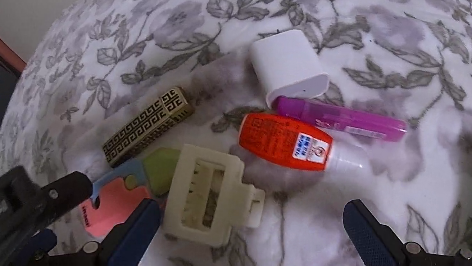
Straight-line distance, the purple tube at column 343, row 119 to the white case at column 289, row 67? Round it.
My estimate is 4 cm.
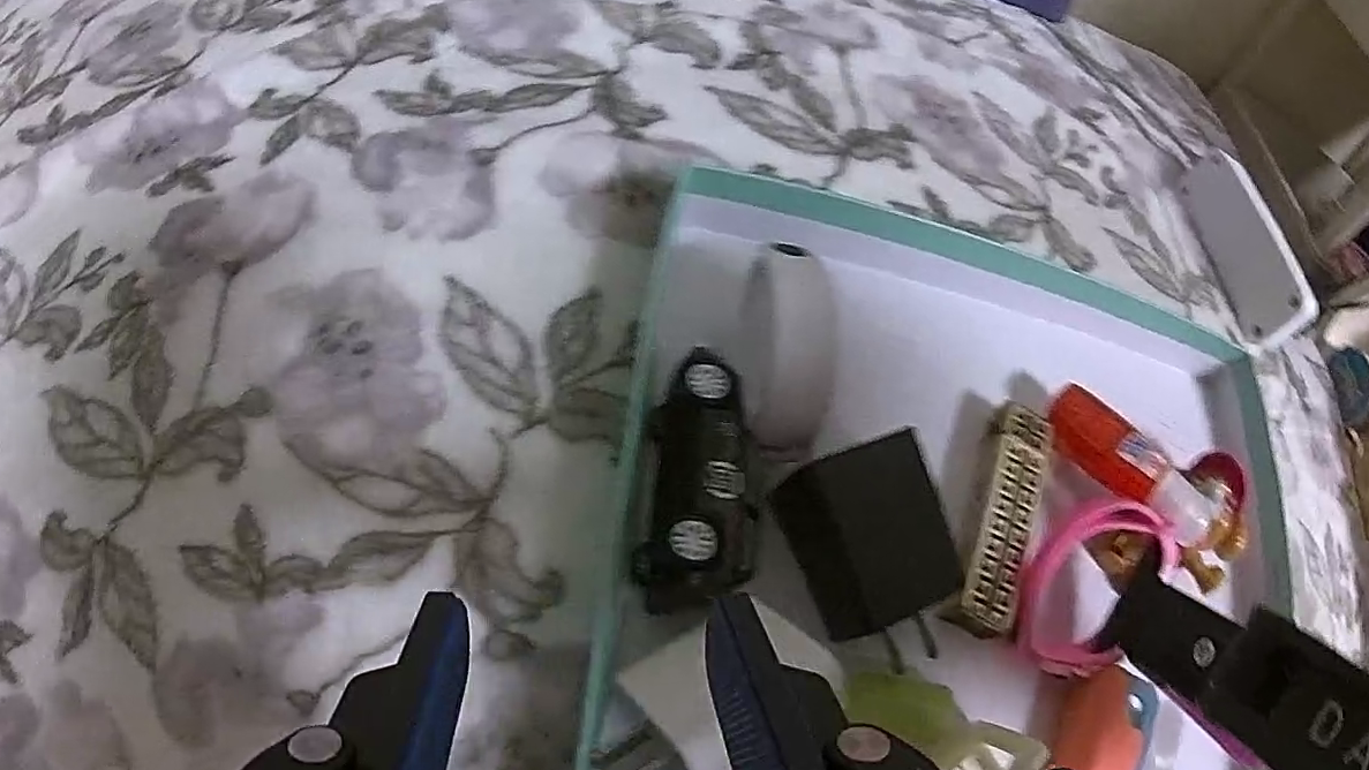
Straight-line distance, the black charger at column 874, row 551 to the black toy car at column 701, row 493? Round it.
My estimate is 5 cm.
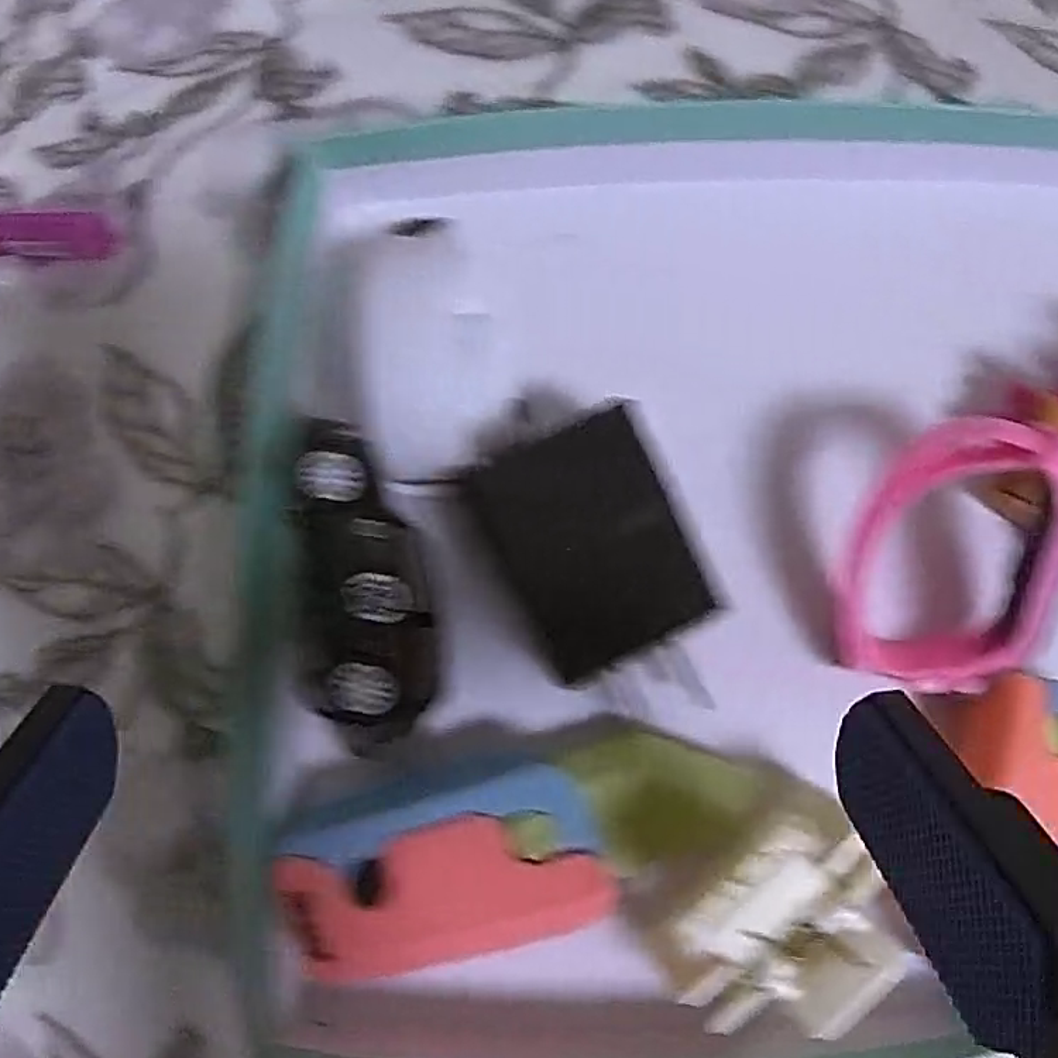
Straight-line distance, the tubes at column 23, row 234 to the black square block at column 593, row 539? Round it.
My estimate is 21 cm.
